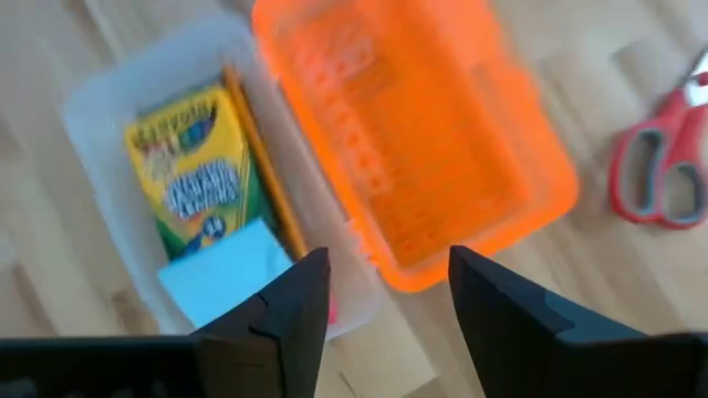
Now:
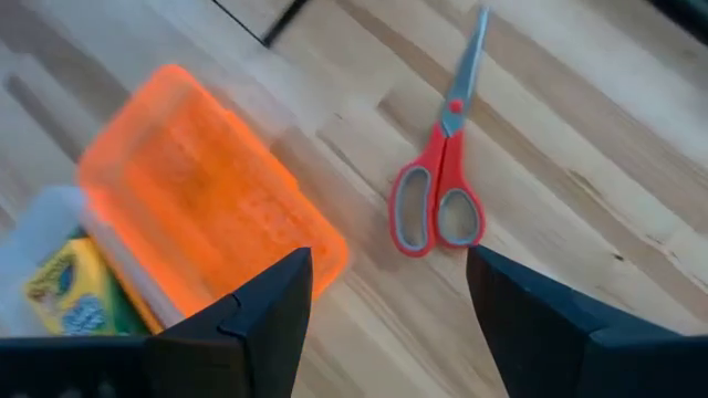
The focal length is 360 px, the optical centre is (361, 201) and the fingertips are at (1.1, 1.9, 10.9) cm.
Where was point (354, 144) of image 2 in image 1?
[578, 87]
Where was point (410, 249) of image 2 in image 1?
[631, 212]
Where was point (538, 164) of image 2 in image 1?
out of view
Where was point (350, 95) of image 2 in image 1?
[585, 37]
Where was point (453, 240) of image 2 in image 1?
[671, 217]
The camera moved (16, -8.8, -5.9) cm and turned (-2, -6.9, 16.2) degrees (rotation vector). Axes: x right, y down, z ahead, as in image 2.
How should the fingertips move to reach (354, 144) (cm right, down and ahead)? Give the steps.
Match in image 1: (578, 87)
Lens distortion: small
With the camera's turn undone = (578, 87) rotated by (2, 6.9, -16.2) degrees = (598, -5)
Disparity in x = 598 - 354 = 244 px
Pixels from centre = 598 - 361 = 237 px
Depth = (focal length * move right - pixels from centre * move ahead) / disparity = (360 * 16 - 237 * (-5.9)) / 244 = (5760 - (-1398.3)) / 244 = 7158.3 / 244 = 29.3 cm
Right of the camera = (x - centre x) * depth / focal length = (354 - 361) * 29.3 / 360 = -0.6 cm
Down from the camera = (y - centre y) * depth / focal length = (144 - 201) * 29.3 / 360 = -4.6 cm
Offset = (right, down, depth) - fingertips = (-0.6, -4.6, 29.3) - (1.1, 1.9, 10.9) = (-1.7, -6.5, 18.4) cm
Between the fingers? no
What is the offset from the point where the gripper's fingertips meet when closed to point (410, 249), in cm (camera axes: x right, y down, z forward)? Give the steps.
Match in image 1: (631, 212)
Lens distortion: small
With the camera's turn undone = (631, 212) rotated by (2, 6.9, -16.2) degrees = (696, 109)
Disparity in x = 696 - 410 = 286 px
Pixels from centre = 696 - 361 = 335 px
Depth = (focal length * move right - pixels from centre * move ahead) / disparity = (360 * 16 - 335 * (-5.9)) / 286 = (5760 - (-1976.5)) / 286 = 7736.5 / 286 = 27.1 cm
Right of the camera = (x - centre x) * depth / focal length = (410 - 361) * 27.1 / 360 = 3.7 cm
Down from the camera = (y - centre y) * depth / focal length = (249 - 201) * 27.1 / 360 = 3.6 cm
Offset = (right, down, depth) - fingertips = (3.7, 3.6, 27.1) - (1.1, 1.9, 10.9) = (2.6, 1.7, 16.2) cm
Between the fingers? no
